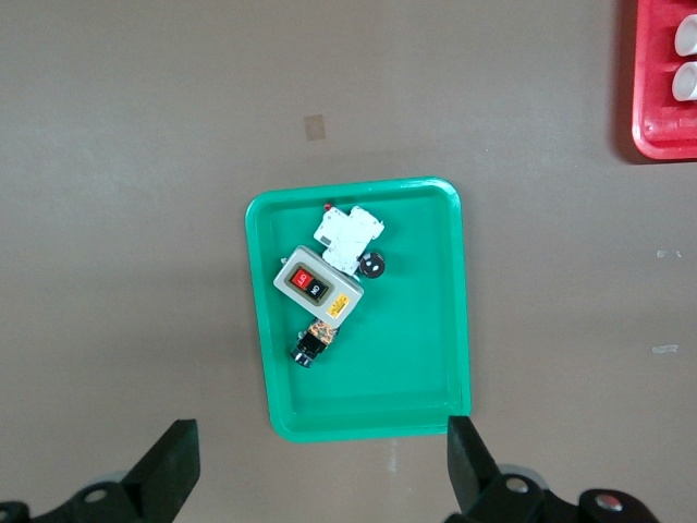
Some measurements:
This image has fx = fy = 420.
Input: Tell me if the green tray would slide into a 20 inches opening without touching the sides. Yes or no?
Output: yes
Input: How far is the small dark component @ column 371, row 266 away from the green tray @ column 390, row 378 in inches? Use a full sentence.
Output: The 3D distance between the small dark component @ column 371, row 266 and the green tray @ column 390, row 378 comes to 6.7 inches.
